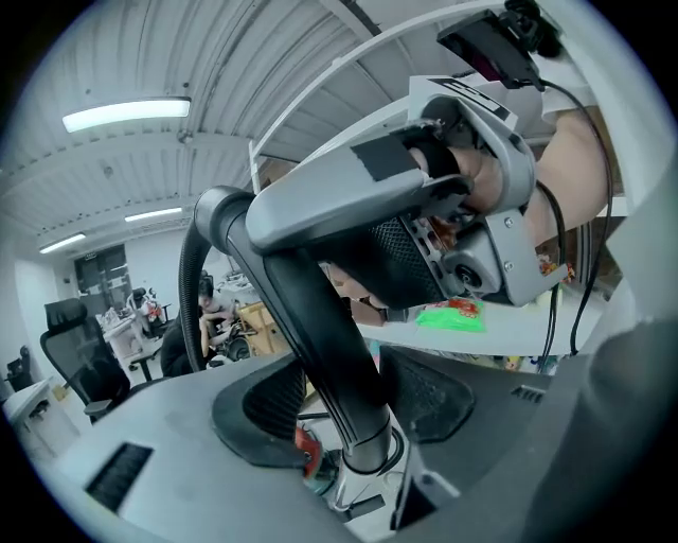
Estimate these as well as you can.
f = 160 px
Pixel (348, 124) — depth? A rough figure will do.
About 901 millimeters
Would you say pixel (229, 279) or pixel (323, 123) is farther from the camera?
Pixel (229, 279)
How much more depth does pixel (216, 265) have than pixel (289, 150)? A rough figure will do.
About 2983 millimeters
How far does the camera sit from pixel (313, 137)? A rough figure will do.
About 982 millimeters
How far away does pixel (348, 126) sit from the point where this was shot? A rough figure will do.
About 923 millimeters
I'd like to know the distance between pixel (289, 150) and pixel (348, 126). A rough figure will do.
About 491 millimeters
